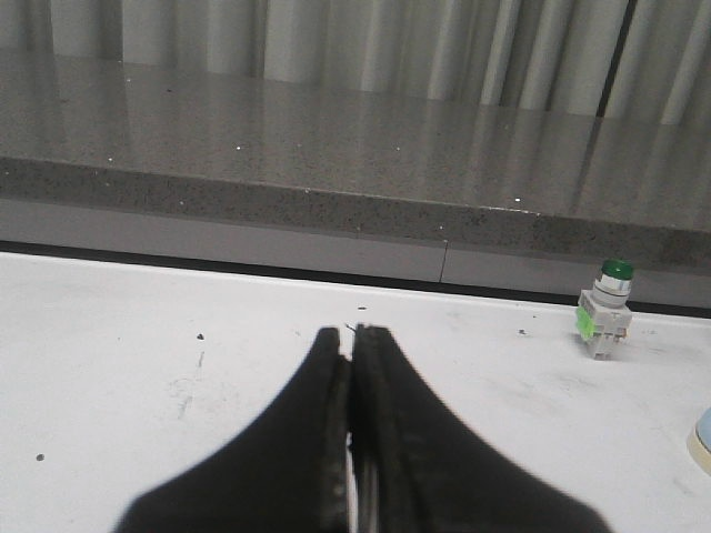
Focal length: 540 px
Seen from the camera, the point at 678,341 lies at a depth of 0.509 m.
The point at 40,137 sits 0.557 m from the camera.
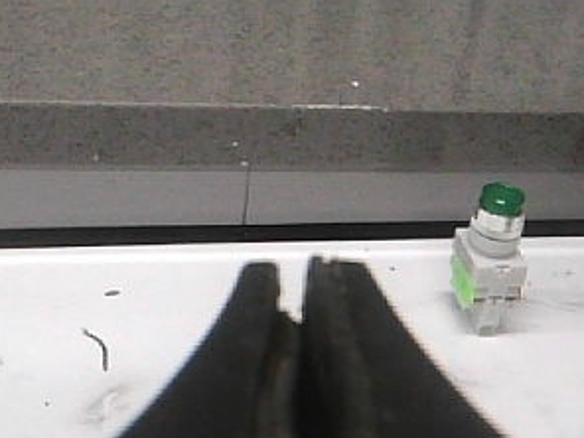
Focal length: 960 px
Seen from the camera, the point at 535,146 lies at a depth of 0.587 m.
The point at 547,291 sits 0.584 m from the camera.
